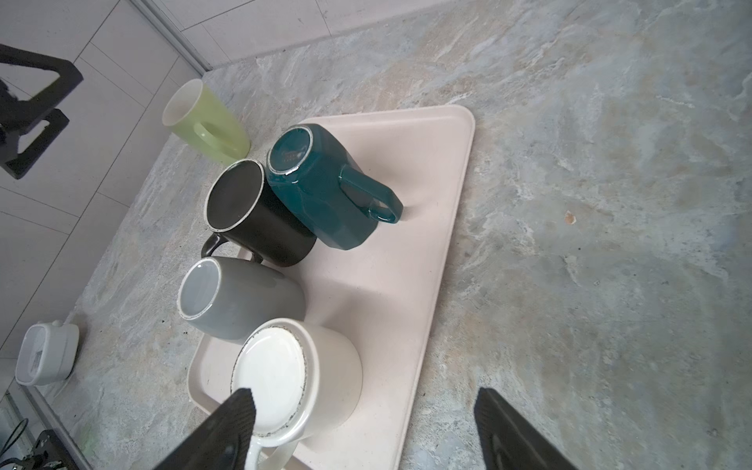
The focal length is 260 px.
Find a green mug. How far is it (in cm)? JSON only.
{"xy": [212, 122], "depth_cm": 39.2}
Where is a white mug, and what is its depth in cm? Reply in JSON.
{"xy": [293, 366], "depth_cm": 19.1}
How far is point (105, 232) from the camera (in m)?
0.61
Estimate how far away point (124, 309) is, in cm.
46.1
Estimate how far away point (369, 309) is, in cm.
27.4
